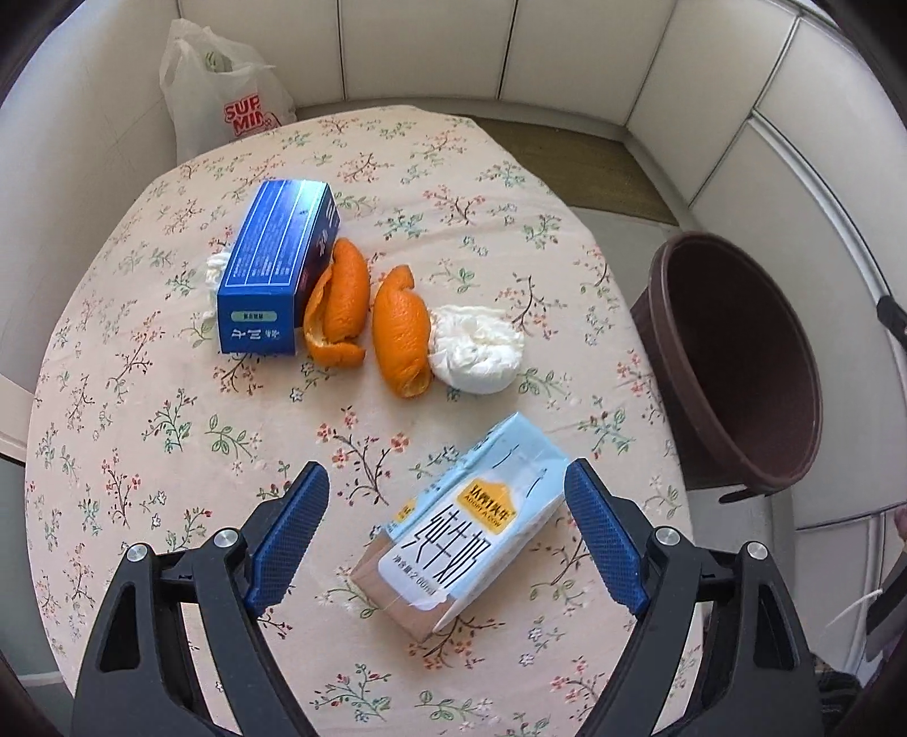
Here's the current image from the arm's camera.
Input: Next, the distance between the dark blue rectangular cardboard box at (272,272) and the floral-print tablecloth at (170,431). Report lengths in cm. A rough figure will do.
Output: About 13 centimeters, straight-line.
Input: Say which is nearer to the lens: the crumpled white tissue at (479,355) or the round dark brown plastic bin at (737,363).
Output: Closer: the crumpled white tissue
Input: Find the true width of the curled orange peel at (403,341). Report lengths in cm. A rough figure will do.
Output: My estimate is 3 centimeters.
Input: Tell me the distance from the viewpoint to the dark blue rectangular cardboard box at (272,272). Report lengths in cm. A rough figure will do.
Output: 19 centimeters.
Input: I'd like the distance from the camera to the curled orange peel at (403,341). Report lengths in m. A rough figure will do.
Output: Somewhere near 0.19 meters.
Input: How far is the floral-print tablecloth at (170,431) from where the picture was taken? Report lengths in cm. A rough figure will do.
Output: 19 centimeters, roughly.
